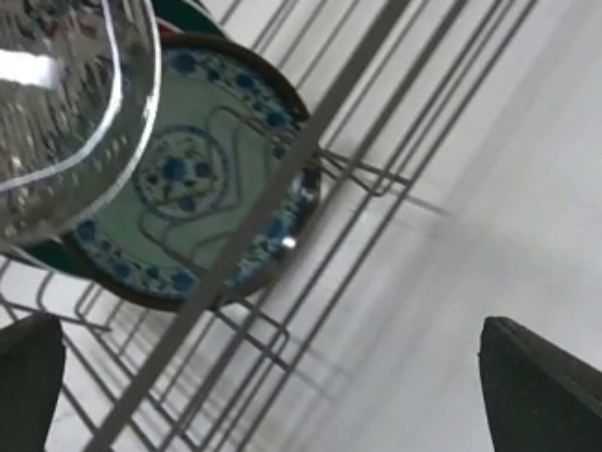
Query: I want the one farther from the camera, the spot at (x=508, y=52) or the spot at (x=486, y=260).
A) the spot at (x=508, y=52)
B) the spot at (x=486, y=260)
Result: A
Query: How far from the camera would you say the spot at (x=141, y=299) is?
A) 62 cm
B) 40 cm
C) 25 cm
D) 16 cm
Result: B
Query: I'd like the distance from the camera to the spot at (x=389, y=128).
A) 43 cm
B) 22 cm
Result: A
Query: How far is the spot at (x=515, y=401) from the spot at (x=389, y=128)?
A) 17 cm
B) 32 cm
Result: B
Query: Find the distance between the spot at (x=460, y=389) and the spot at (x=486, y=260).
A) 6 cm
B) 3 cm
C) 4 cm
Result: A
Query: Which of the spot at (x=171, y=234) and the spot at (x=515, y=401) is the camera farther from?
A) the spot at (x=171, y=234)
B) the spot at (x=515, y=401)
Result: A
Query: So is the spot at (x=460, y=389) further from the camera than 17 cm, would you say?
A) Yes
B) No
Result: A
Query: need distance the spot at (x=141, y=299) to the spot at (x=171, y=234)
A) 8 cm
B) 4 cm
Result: B
